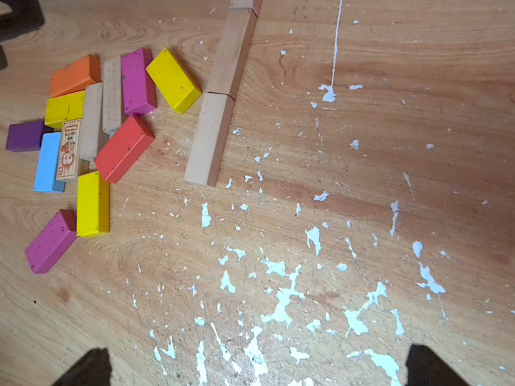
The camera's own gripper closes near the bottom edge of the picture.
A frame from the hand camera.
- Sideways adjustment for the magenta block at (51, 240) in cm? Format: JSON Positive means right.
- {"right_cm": -21.3}
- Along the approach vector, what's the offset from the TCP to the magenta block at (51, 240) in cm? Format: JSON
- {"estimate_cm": 21.2}
